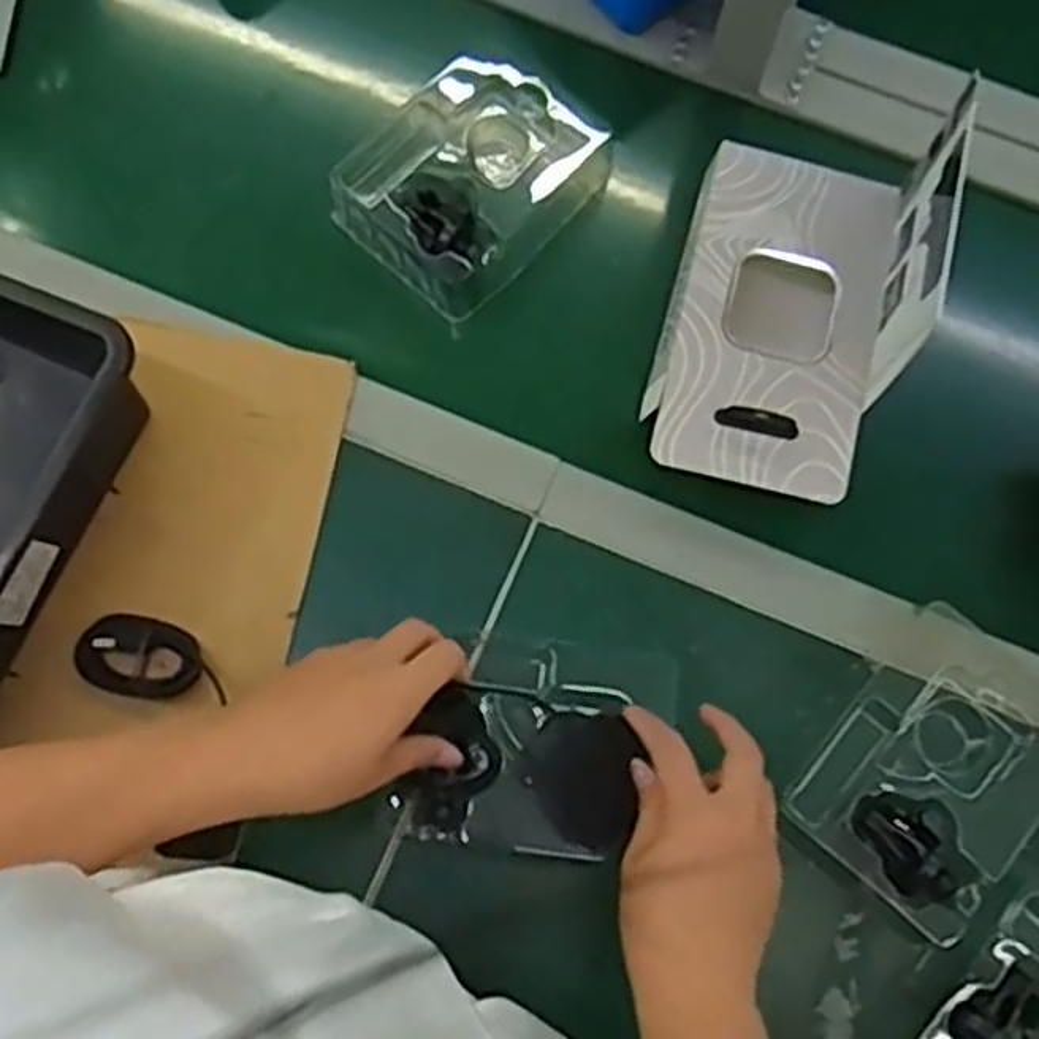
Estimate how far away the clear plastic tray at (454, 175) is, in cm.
70.1
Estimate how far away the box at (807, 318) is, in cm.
64.6
